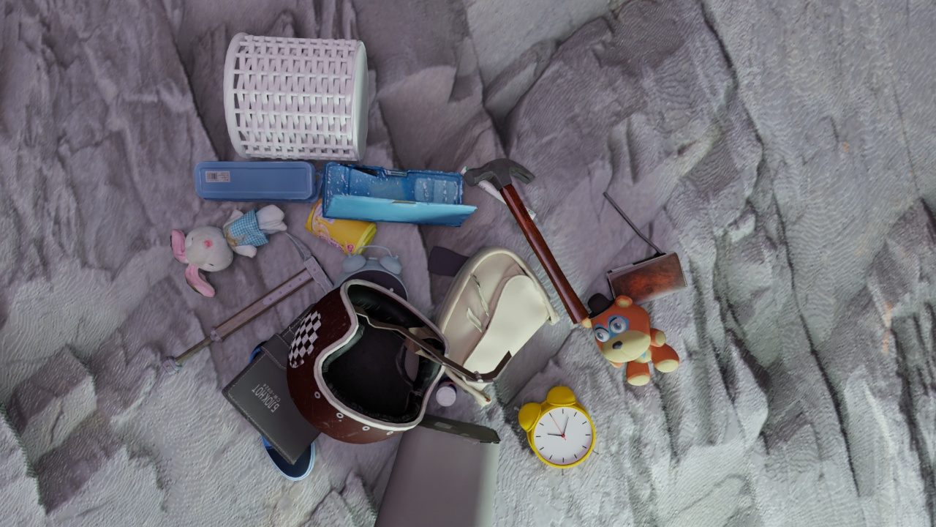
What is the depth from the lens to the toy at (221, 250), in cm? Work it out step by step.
Opposite edges: (176, 260), (286, 224)
Real span across the line of sight: about 18.7 cm
Span in the image = sqrt((286 - 176)^2 + (260 - 224)^2) = 116 px
Focal length: about 670 px
Depth = focal length * real span / span in the image = 670 * 18.7 / 116 = 108.0 cm
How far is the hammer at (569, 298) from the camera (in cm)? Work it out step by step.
Opposite edges: (470, 168), (585, 319)
Real span across the line of sight: about 31.1 cm
Span in the image = sqrt((585 - 470)^2 + (319 - 168)^2) = 190 px
Depth = focal length * real span / span in the image = 670 * 31.1 / 190 = 109.7 cm
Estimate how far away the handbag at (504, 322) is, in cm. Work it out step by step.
Opposite edges: (449, 357), (536, 274)
Real span across the line of sight: about 19.4 cm
Span in the image = sqrt((536 - 449)^2 + (357 - 274)^2) = 120 px
Depth = focal length * real span / span in the image = 670 * 19.4 / 120 = 108.3 cm
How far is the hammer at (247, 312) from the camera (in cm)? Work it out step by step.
Opposite edges: (298, 238), (170, 373)
Real span across the line of sight: about 31.4 cm
Span in the image = sqrt((298 - 170)^2 + (373 - 238)^2) = 186 px
Depth = focal length * real span / span in the image = 670 * 31.4 / 186 = 113.1 cm
